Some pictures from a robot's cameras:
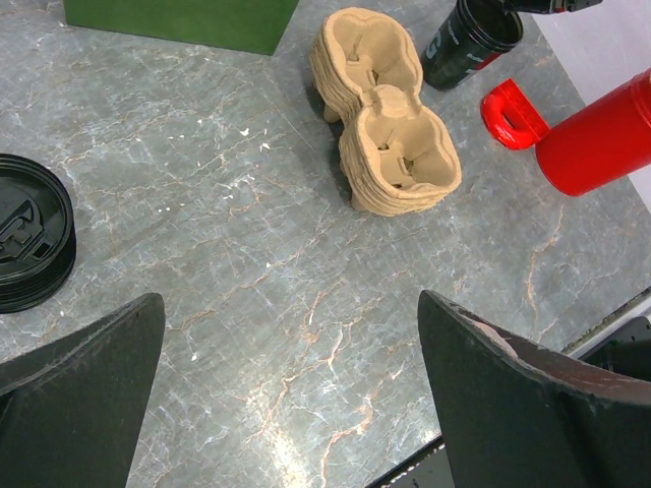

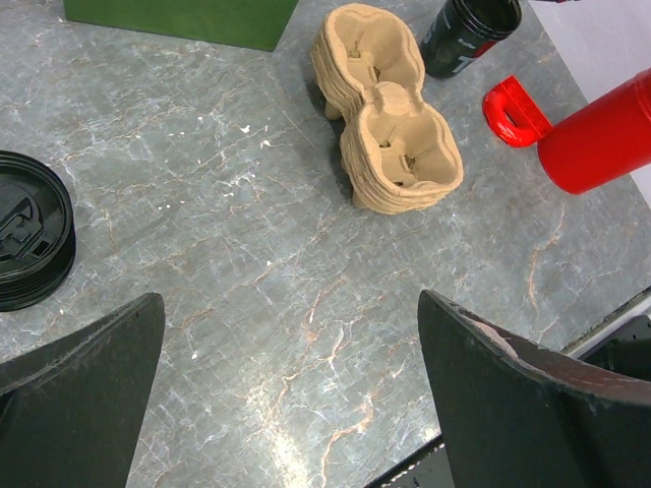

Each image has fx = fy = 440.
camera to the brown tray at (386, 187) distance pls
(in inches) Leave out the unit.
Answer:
15.5
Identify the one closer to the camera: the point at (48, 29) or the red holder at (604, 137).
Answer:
point at (48, 29)
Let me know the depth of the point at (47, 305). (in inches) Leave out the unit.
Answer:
12.5
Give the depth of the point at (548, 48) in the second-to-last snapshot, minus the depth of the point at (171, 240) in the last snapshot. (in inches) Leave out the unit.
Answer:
15.3
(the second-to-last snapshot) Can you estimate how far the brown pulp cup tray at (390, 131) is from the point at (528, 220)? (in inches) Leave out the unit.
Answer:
10.1
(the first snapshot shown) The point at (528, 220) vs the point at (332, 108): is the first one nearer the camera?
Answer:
no
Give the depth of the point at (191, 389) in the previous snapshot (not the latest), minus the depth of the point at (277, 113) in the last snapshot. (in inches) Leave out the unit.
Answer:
-4.8
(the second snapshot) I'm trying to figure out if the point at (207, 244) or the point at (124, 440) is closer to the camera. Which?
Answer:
point at (124, 440)
